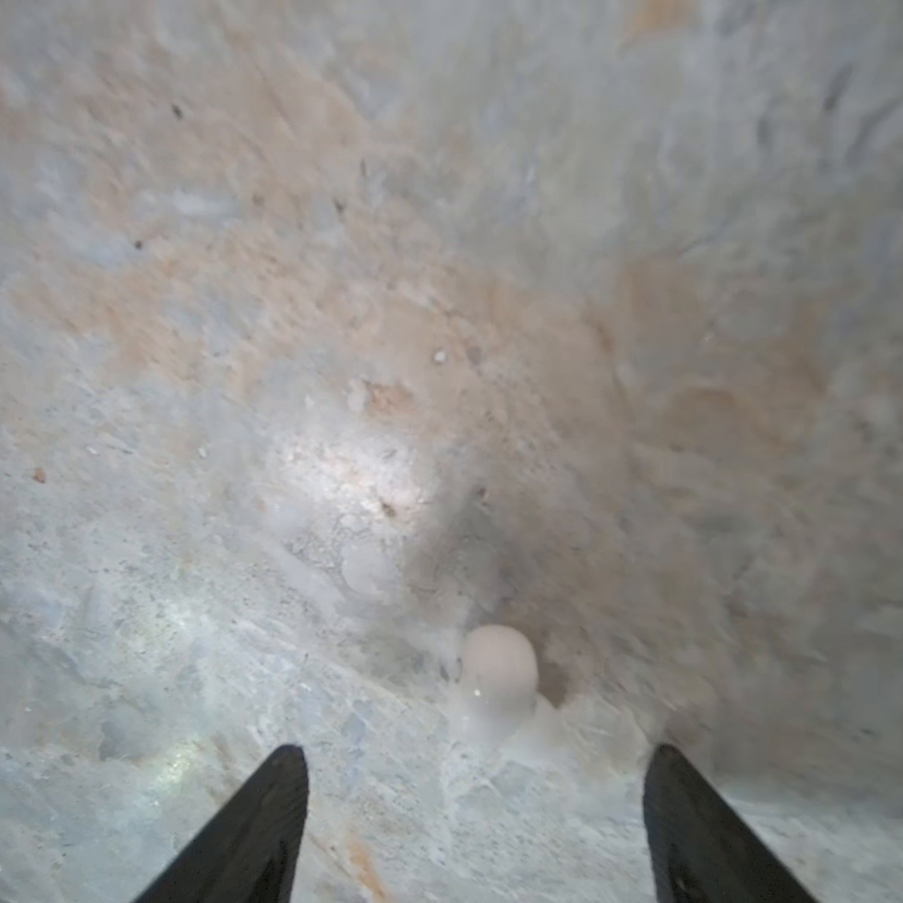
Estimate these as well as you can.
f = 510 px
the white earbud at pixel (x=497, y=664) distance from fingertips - 1.8 cm
